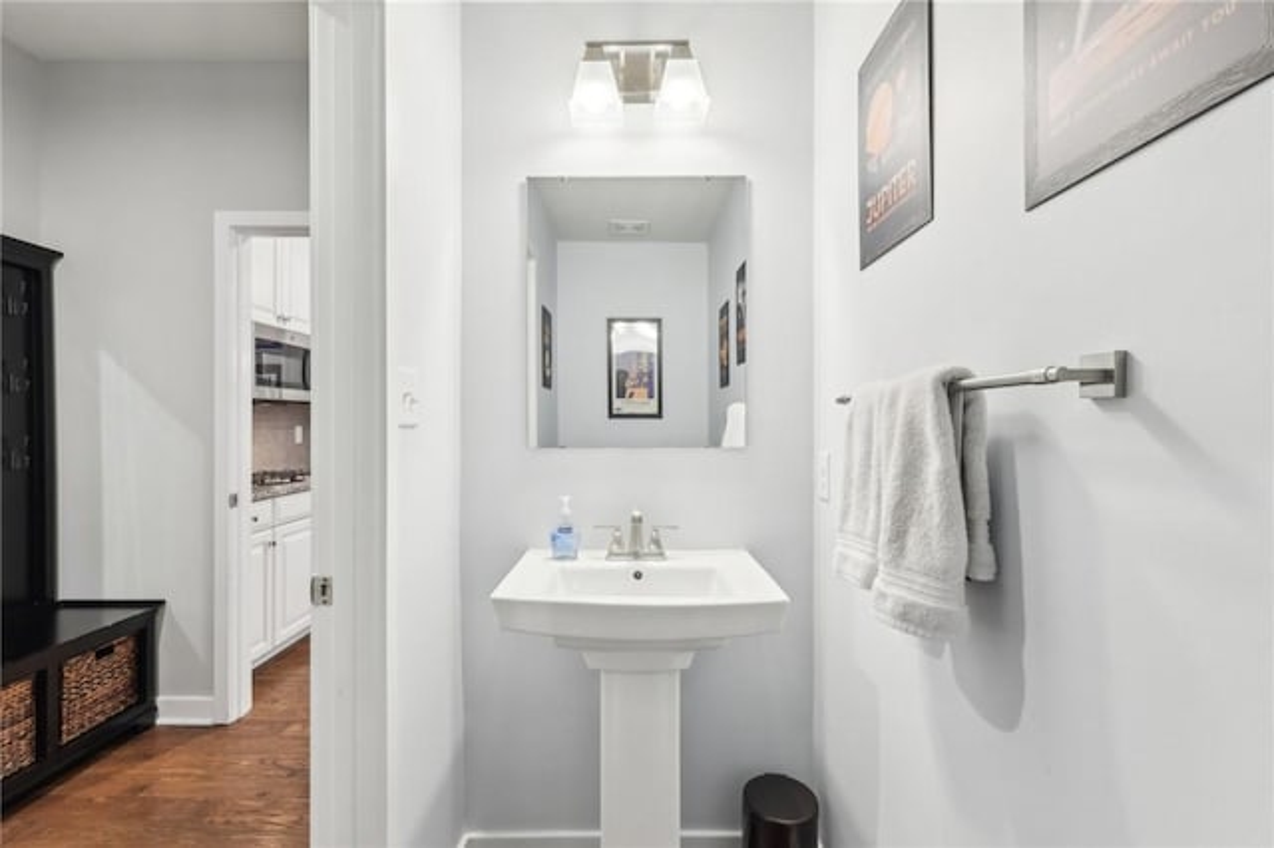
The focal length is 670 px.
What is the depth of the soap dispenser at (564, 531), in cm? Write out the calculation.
Edge pixels: (564, 495), (564, 560)
True size ≈ 18.0 cm
Size in the image = 560 − 495 = 65 px
Distance from the camera = focal length × true size / size in the image = 670 × 18.0 / 65 = 185.5 cm
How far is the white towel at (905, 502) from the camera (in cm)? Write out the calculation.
Edge pixels: (909, 374), (928, 638)
True size ≈ 38.8 cm
Size in the image = √((928 − 909)² + (638 − 374)²) = 265 px
Distance from the camera = focal length × true size / size in the image = 670 × 38.8 / 265 = 98.1 cm
